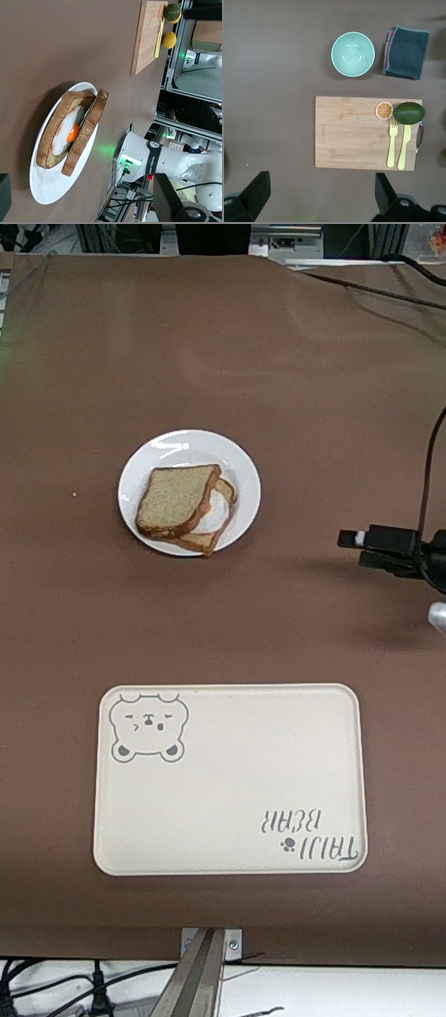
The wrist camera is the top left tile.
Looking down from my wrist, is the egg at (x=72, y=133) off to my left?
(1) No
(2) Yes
2
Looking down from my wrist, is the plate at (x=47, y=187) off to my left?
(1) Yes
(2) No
1
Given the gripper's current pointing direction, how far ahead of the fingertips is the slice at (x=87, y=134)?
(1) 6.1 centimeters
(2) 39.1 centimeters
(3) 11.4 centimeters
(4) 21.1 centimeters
4
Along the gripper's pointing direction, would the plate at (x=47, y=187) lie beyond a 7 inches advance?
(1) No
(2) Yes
2
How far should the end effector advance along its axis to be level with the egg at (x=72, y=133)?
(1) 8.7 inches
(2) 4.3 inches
1
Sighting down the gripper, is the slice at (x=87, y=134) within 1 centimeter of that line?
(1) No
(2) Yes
1
